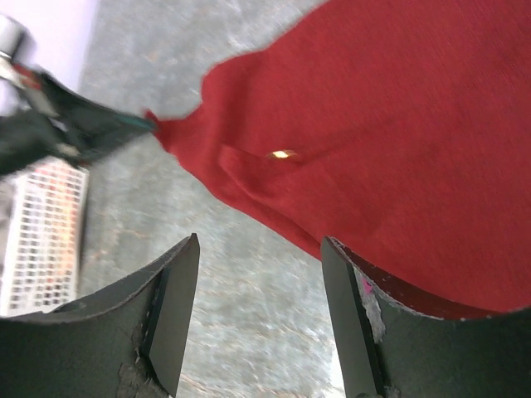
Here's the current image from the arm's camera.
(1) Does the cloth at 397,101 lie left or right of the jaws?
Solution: Right.
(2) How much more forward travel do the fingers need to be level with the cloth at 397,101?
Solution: 0.135 metres.
